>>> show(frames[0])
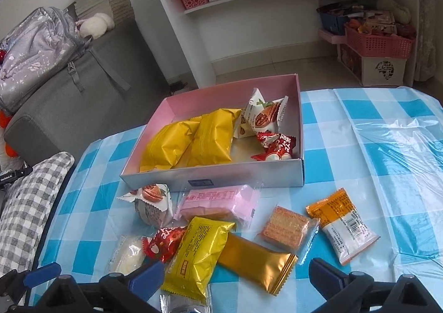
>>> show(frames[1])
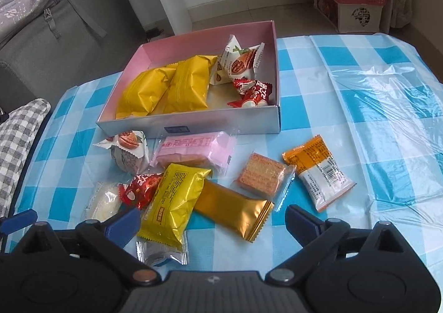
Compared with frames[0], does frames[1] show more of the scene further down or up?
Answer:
Down
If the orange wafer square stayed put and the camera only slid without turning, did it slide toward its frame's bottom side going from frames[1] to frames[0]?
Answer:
No
